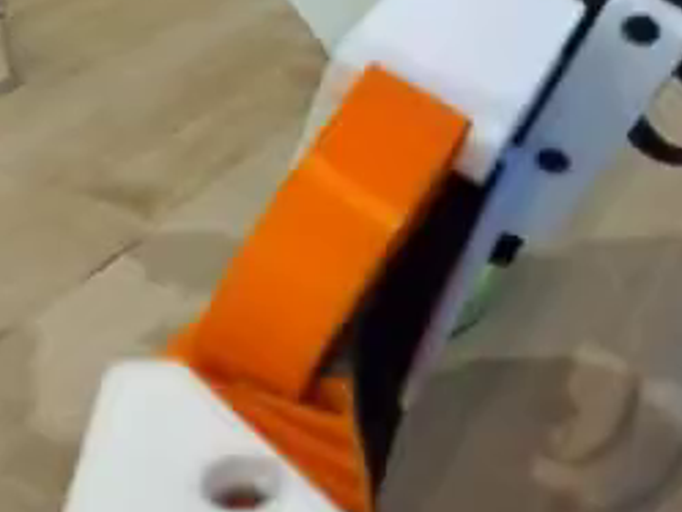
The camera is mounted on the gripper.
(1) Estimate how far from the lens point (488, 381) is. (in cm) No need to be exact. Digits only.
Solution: 39
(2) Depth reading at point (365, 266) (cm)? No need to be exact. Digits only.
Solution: 15
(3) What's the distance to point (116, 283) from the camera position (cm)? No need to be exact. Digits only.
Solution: 43
